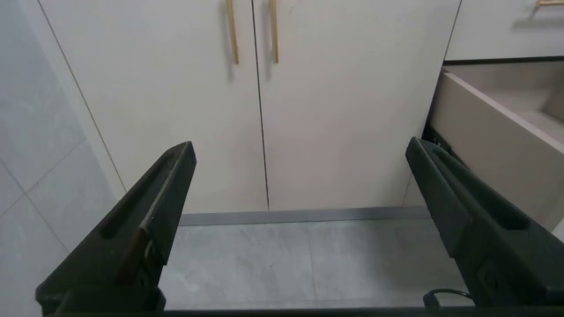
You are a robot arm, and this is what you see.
Pixel (x=337, y=237) nearer to the lens than pixel (x=468, y=49)? Reply YES or NO.
NO
Pixel (x=223, y=187) nearer to the lens than the cabinet doors at (x=353, y=105)? Reply YES or NO.
NO
Pixel (x=345, y=67) nearer to the lens than pixel (x=208, y=163)? Reply YES or NO.
YES
